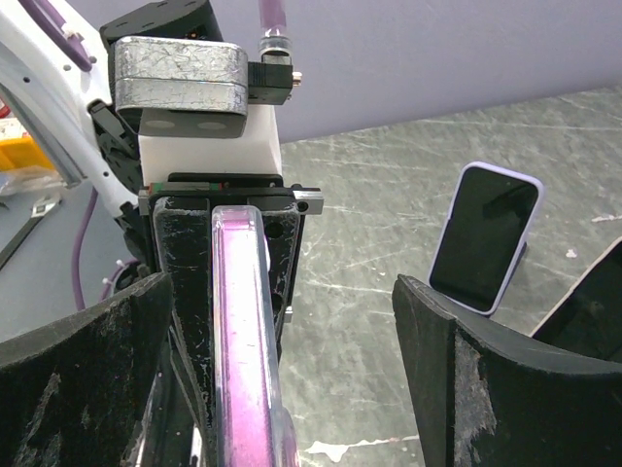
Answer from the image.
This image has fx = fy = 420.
> Can you tell how far the surface at column 370, row 345 is from the camera?
approximately 46.4 cm
> Which of the surface at column 448, row 76 and the surface at column 44, row 318 is at the greater distance from the camera?
the surface at column 448, row 76
> the depth at the surface at column 604, row 325?
approximately 36.0 cm
> Can you measure the surface at column 448, row 76 to the surface at column 44, row 318?
approximately 71.2 cm
> In the actual world, the surface at column 370, row 345 is how far from the surface at column 13, row 146?
approximately 73.4 cm
